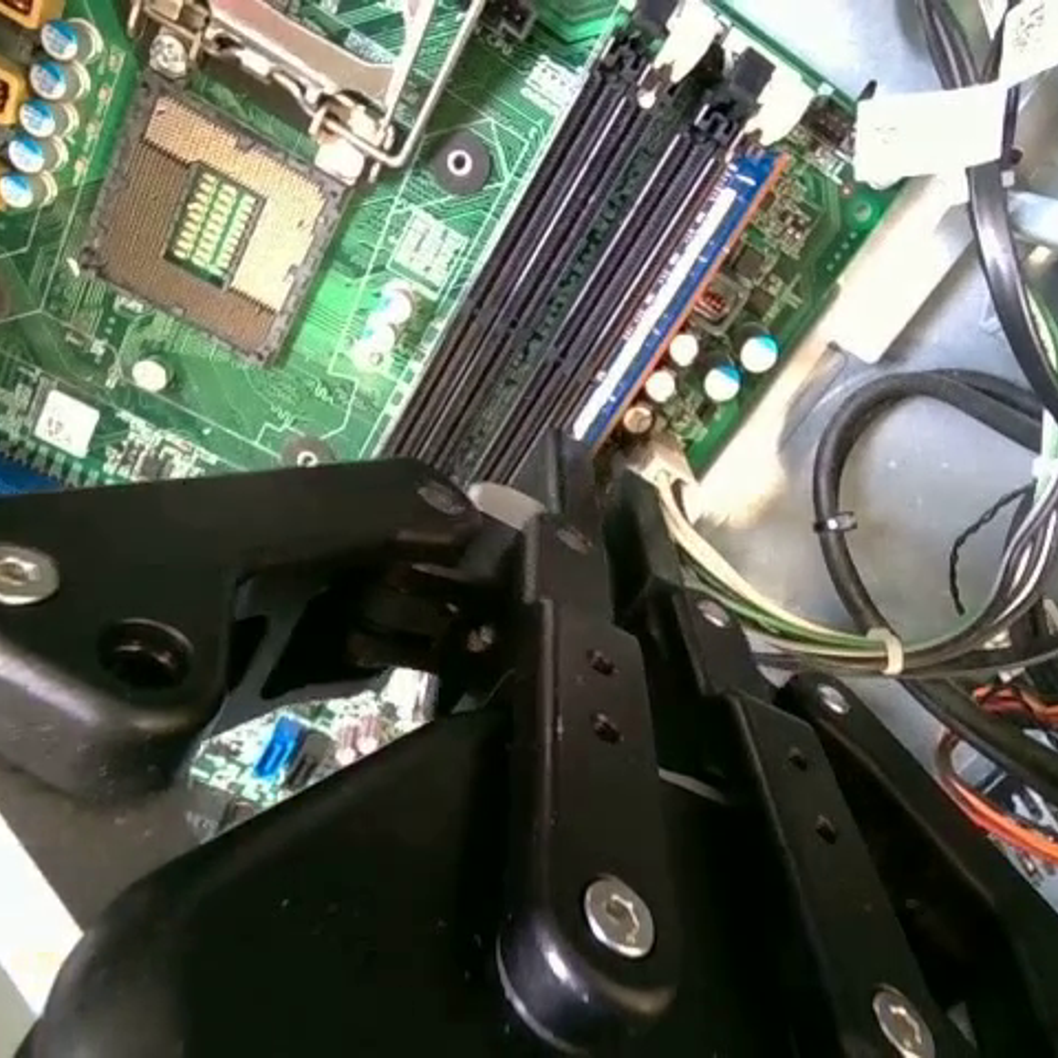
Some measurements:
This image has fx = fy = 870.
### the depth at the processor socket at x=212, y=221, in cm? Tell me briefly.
The processor socket at x=212, y=221 is at a depth of 17.8 centimeters.

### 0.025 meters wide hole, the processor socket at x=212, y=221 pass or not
nope

